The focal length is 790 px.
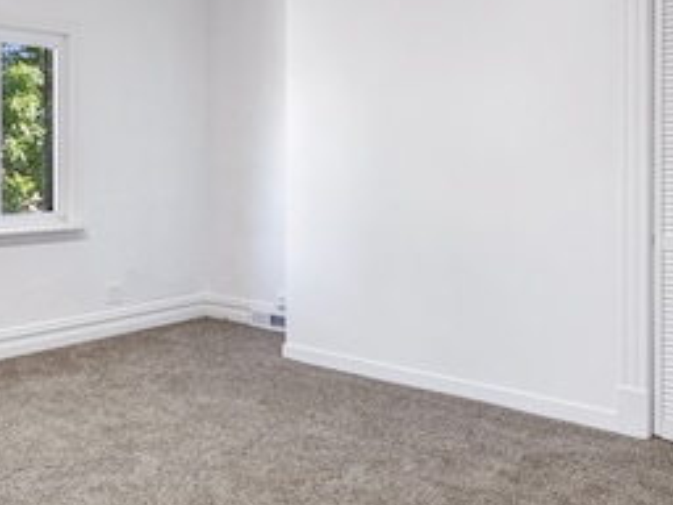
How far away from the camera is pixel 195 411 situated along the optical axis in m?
3.75

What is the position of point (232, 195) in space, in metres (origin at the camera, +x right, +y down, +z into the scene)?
(-0.78, -0.43, 5.72)

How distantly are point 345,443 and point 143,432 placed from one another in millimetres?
869

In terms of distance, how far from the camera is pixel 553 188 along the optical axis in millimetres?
3765

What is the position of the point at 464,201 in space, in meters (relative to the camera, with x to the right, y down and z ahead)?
(0.61, -0.27, 4.04)

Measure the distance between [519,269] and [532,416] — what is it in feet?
2.19

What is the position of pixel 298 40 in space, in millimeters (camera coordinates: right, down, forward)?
(-234, -1252, 4540)

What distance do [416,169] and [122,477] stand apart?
6.98 ft

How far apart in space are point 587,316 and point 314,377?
1.46 m

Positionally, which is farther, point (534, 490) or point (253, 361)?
point (253, 361)

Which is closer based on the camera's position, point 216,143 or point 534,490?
point 534,490

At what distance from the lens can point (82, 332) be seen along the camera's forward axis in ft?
16.3

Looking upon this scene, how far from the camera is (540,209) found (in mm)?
3813

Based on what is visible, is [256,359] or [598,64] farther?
[256,359]

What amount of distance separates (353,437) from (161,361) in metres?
1.53

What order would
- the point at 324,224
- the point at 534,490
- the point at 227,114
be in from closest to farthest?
the point at 534,490 → the point at 324,224 → the point at 227,114

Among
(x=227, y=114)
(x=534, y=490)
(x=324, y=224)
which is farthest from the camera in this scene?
(x=227, y=114)

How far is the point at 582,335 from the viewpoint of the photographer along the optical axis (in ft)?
12.4

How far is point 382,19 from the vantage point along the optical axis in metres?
4.21

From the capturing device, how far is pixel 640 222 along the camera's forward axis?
3.57 meters

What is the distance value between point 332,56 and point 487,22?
935 mm

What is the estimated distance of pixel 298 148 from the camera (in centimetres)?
462

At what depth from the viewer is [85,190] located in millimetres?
4950
